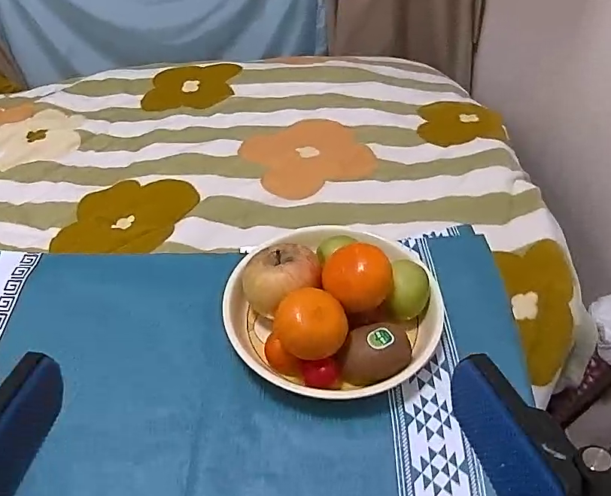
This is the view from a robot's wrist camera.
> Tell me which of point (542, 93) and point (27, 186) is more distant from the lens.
Point (542, 93).
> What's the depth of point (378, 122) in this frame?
107.2 centimeters.
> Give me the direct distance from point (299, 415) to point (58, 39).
168.7 centimeters.
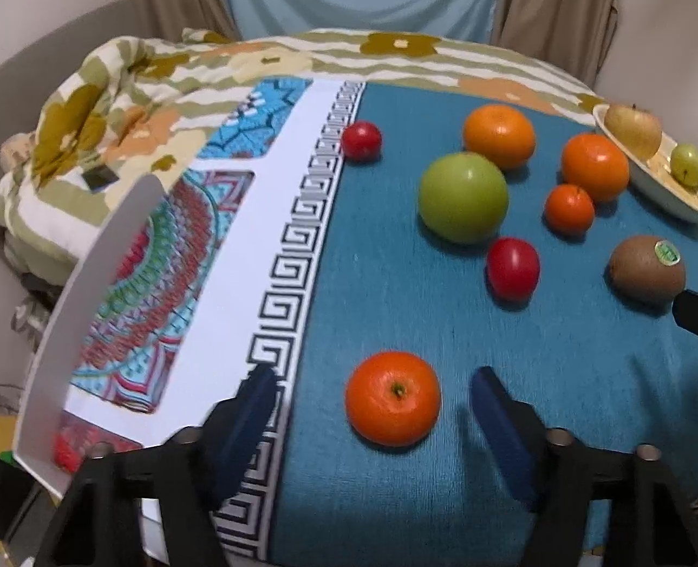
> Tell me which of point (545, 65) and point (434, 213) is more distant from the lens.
Point (545, 65).
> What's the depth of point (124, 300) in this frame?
17.0 centimeters.
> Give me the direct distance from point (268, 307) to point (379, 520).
11.5 centimeters.
